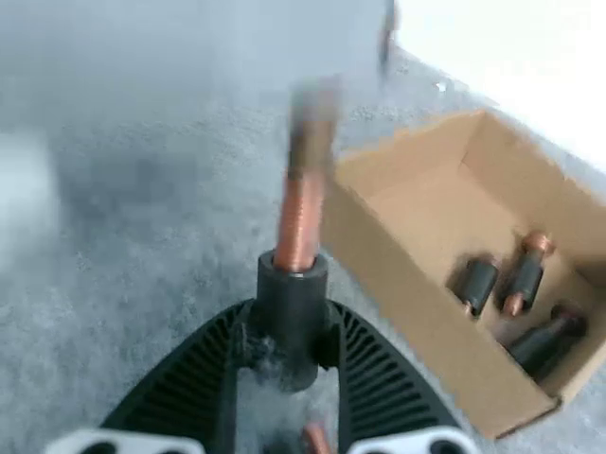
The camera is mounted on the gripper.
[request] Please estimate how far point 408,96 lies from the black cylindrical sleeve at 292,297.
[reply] approximately 34.5 cm
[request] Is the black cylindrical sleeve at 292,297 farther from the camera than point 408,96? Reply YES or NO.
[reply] NO
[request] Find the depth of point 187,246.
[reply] approximately 22.9 cm
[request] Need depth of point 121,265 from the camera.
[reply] approximately 21.2 cm
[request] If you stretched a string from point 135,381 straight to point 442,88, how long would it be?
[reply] approximately 39.2 cm
